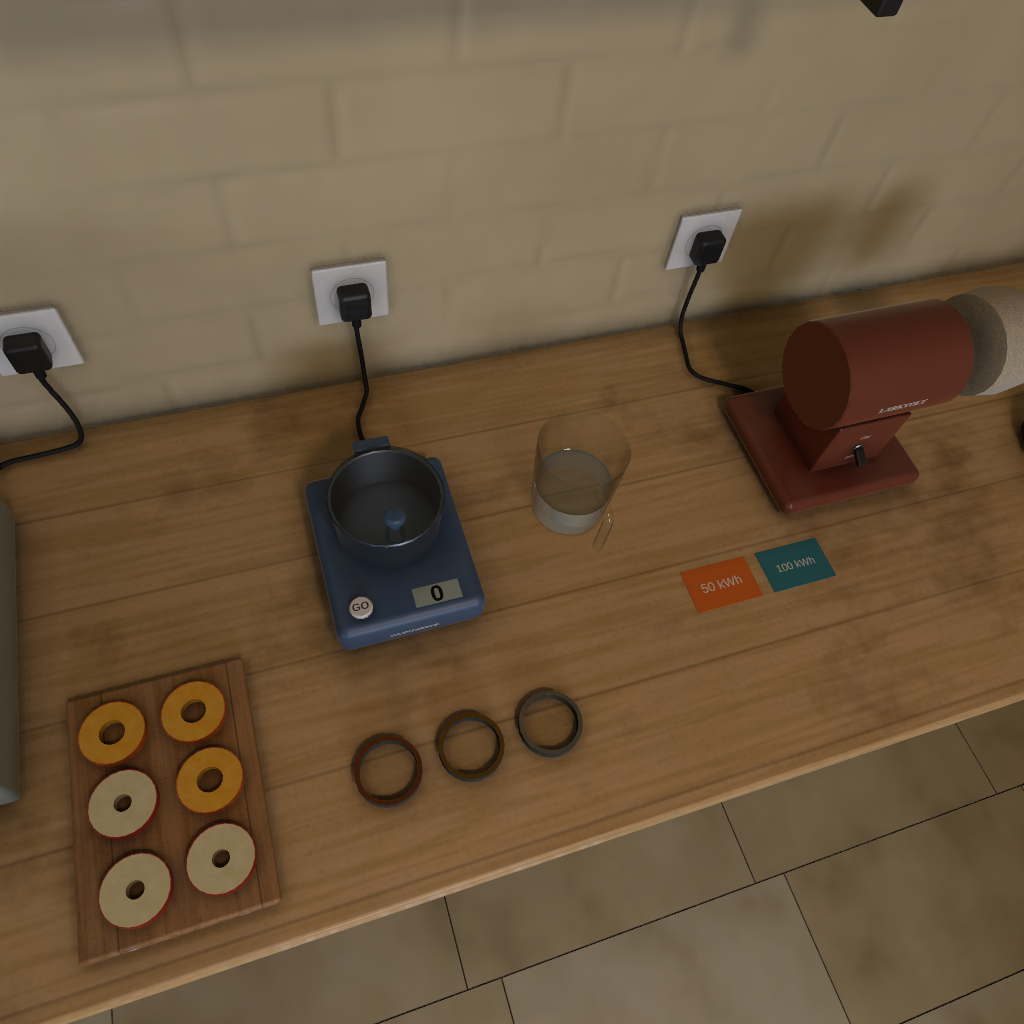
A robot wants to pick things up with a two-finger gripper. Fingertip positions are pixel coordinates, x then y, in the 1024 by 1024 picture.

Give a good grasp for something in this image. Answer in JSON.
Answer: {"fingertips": [[510, 704], [588, 745]]}

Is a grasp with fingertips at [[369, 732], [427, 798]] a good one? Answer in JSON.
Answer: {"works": true}

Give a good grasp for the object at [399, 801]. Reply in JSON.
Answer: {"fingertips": [[358, 803], [415, 738]]}

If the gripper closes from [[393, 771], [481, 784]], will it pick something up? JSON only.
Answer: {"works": false, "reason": "slips"}

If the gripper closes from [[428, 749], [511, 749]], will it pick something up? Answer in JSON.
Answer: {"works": true}

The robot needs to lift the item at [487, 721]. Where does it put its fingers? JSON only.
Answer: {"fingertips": [[428, 738], [513, 755]]}

